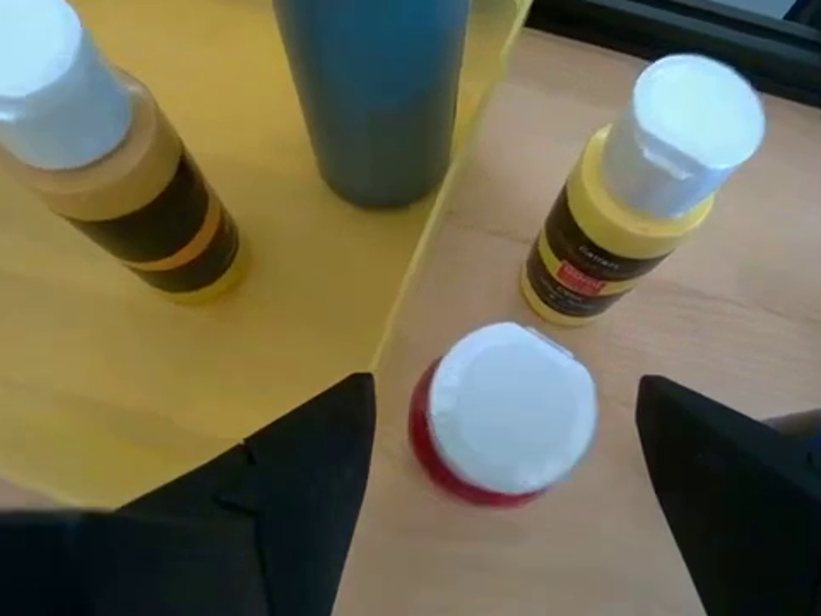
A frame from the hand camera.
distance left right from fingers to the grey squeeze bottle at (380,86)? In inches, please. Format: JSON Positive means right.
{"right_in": -1.2}

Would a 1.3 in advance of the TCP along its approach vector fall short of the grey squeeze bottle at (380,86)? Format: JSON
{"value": true}

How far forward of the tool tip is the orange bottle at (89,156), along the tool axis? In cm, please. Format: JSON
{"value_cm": 1.9}

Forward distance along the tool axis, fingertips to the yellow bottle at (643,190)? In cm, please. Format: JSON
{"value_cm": 2.3}

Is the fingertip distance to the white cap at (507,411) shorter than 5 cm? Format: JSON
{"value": true}

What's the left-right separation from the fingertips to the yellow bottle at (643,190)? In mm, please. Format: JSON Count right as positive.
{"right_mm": 28}

